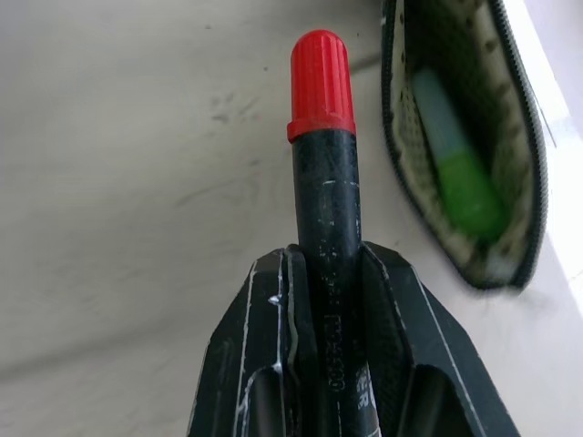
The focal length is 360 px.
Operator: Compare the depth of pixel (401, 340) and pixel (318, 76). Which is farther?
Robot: Pixel (318, 76)
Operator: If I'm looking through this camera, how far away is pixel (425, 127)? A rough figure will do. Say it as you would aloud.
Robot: Sixteen centimetres
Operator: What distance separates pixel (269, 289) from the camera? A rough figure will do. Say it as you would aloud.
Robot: Seven centimetres
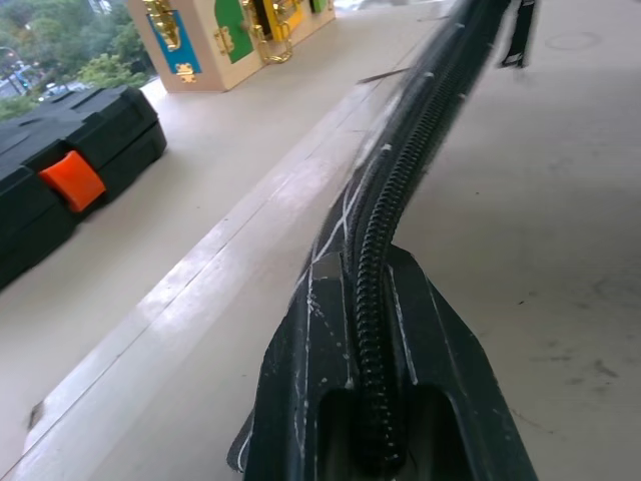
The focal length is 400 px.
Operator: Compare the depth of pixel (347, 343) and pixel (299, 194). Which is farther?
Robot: Pixel (299, 194)
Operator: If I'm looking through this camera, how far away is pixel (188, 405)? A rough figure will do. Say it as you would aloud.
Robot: Fifteen centimetres
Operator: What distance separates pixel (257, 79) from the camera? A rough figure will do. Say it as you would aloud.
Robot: Forty-two centimetres
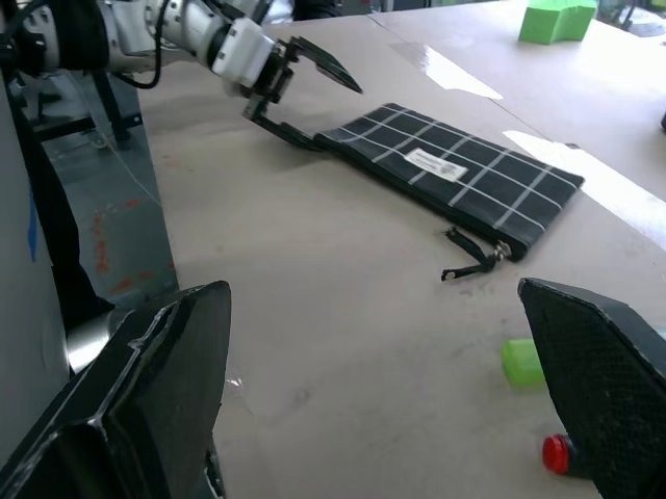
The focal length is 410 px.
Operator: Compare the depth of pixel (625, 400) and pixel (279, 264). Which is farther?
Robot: Pixel (279, 264)
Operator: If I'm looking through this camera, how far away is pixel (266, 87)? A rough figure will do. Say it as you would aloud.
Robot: Thirty-eight centimetres
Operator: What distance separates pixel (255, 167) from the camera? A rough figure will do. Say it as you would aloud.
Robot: Forty centimetres
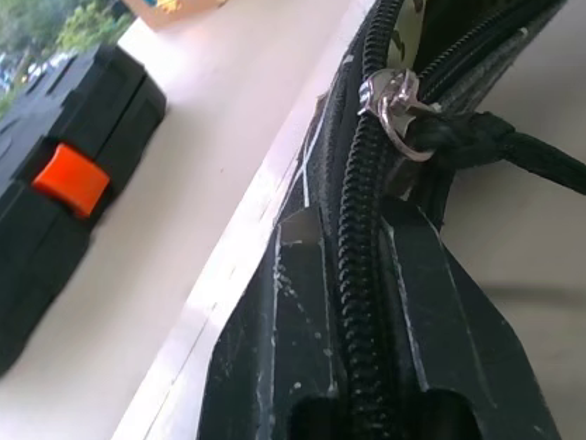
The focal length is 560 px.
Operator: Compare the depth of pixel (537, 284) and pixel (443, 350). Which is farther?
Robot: Pixel (537, 284)
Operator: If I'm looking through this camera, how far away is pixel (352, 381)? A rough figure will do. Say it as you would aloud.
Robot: Six centimetres
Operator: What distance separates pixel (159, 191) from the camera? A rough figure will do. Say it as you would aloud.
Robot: Thirty centimetres
